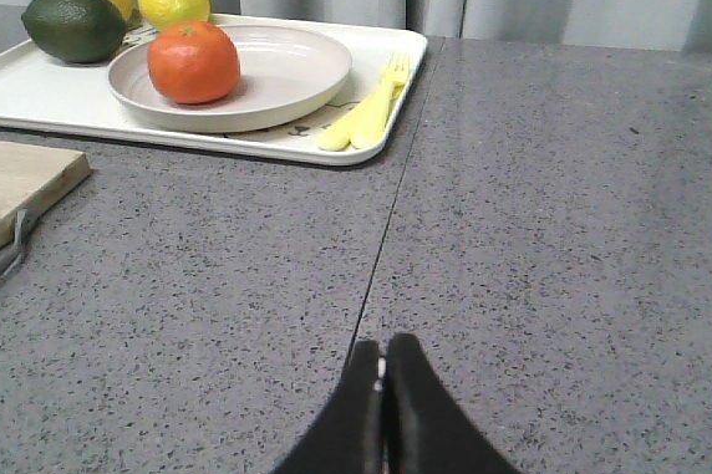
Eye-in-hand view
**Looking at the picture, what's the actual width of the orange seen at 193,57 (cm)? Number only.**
7.0

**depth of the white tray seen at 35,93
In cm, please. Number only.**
52.7

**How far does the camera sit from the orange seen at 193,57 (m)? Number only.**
0.470

